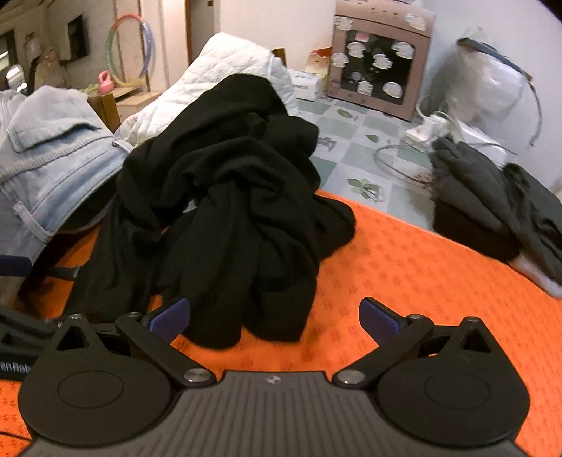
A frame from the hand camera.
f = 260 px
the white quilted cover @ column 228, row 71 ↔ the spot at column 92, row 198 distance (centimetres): 29
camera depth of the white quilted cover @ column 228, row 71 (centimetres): 37
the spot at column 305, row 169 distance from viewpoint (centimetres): 33
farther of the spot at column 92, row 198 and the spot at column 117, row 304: spot at column 92, row 198
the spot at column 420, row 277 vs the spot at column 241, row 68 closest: spot at column 420, row 277
